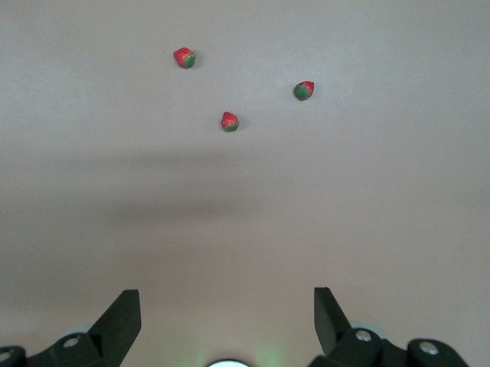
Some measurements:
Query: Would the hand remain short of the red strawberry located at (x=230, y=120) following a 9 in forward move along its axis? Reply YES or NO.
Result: YES
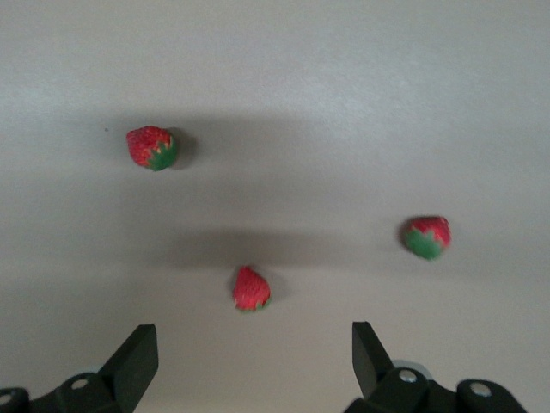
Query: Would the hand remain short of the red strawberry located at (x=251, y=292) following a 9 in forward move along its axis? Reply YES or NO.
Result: NO
